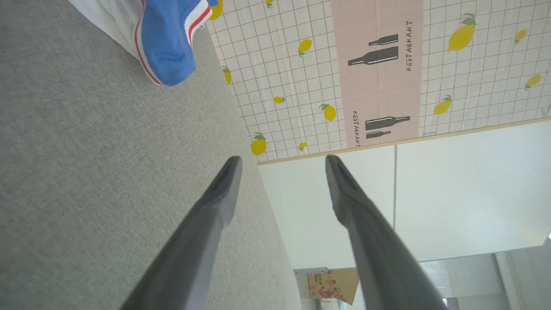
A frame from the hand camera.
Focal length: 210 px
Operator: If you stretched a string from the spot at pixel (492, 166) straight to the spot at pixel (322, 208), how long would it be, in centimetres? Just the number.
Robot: 95.5
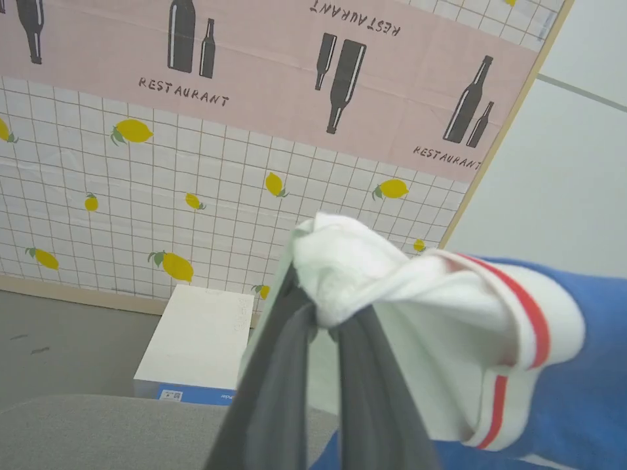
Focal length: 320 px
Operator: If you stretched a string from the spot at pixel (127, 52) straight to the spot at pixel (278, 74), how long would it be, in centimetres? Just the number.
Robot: 28.8
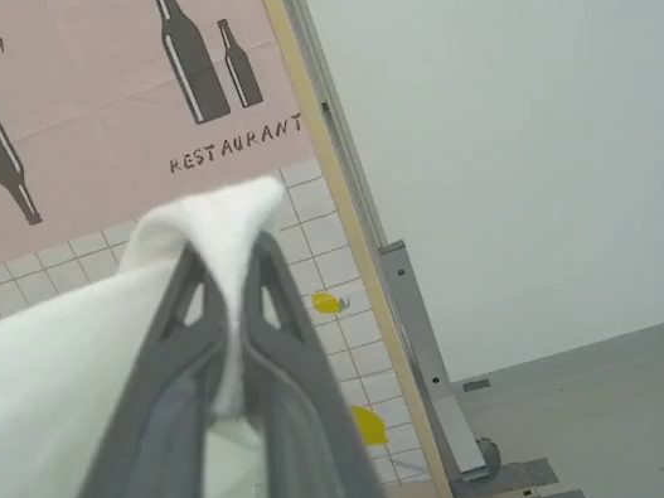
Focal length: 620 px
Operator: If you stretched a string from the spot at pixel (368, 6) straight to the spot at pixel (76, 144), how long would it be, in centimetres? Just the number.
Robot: 44.1
